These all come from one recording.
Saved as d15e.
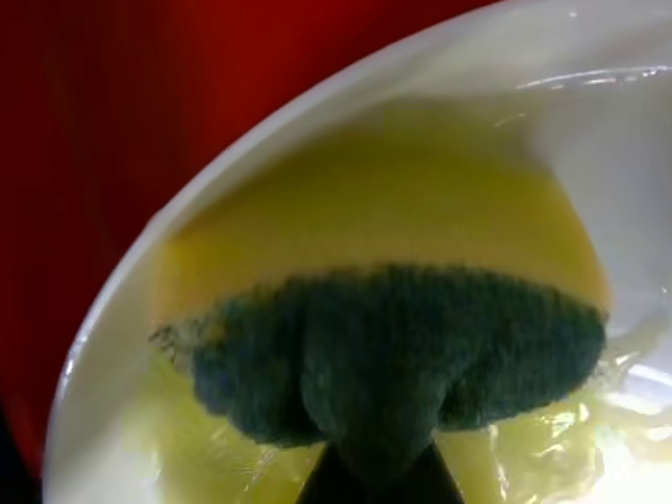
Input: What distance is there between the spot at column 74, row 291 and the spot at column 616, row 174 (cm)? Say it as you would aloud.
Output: Eight centimetres
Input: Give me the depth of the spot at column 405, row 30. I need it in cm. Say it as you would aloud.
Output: Seven centimetres
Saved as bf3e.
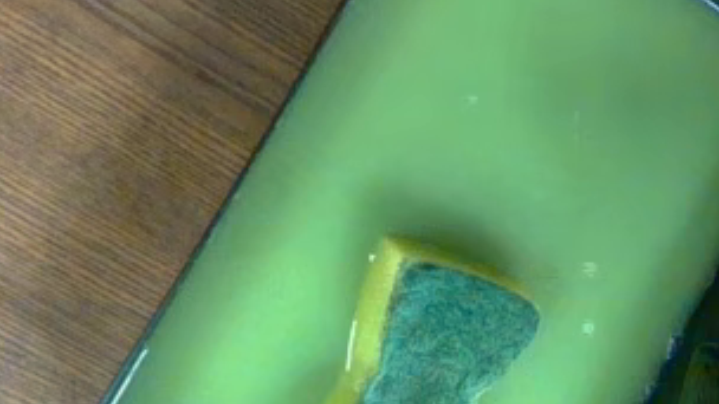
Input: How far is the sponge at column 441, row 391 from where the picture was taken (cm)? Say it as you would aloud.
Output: Twenty-six centimetres
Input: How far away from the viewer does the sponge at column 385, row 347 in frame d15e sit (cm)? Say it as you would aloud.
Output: Seven centimetres
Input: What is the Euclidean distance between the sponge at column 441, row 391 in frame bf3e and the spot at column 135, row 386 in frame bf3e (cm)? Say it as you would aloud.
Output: Ten centimetres
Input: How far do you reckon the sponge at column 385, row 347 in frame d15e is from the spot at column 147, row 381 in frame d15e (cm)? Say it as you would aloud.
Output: Four centimetres
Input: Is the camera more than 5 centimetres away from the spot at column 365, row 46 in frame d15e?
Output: Yes
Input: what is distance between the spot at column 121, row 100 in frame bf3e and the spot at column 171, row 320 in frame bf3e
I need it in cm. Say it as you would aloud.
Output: Seven centimetres
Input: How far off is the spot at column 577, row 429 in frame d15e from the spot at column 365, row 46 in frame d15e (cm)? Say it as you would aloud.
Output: Eight centimetres
